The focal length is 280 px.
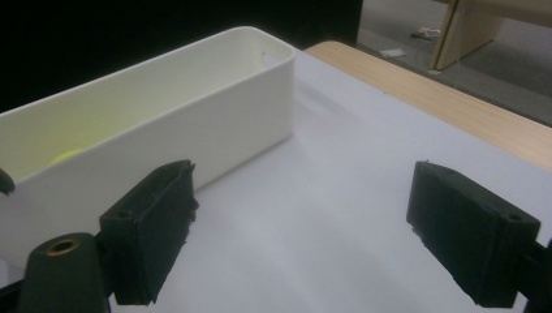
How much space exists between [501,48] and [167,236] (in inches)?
88.21

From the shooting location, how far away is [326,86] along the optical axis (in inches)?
14.86

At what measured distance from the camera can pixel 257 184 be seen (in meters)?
0.272

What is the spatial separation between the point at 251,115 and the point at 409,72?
11.54 inches

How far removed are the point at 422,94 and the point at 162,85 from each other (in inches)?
12.95

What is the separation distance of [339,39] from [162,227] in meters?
1.484

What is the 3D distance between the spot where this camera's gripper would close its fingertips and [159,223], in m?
0.057

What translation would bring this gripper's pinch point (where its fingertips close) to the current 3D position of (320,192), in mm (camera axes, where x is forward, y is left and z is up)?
(147, -33, -26)

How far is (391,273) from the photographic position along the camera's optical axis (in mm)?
205

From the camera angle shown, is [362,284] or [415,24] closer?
[362,284]

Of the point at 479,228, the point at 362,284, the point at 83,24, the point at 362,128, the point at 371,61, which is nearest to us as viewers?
the point at 479,228

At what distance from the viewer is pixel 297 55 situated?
0.442 meters

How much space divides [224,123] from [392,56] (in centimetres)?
178.6

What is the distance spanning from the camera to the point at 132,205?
6.8cm

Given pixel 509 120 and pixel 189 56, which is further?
pixel 509 120

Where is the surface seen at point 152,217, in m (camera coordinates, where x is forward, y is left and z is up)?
(0.068, 0.030, -0.015)

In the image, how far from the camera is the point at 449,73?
1.566 meters

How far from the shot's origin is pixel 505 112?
339 mm

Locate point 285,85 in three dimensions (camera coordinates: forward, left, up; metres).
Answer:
(0.263, -0.009, 0.066)

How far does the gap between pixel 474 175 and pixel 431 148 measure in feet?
0.148

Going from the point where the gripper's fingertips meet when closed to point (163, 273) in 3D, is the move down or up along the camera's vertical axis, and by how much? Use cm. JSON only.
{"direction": "down", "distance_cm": 2.4}

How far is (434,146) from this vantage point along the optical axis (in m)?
0.285

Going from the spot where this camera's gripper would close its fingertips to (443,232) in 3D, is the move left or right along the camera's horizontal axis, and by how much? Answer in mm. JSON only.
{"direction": "right", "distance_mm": 39}

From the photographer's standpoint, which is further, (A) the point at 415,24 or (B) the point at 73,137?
(A) the point at 415,24

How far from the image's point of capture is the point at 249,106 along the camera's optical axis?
0.819 feet

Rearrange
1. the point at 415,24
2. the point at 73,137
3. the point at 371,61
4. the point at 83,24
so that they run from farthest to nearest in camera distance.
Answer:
the point at 415,24
the point at 83,24
the point at 371,61
the point at 73,137

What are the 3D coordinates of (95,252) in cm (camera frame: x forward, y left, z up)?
(5.9, 3.8, -2.0)
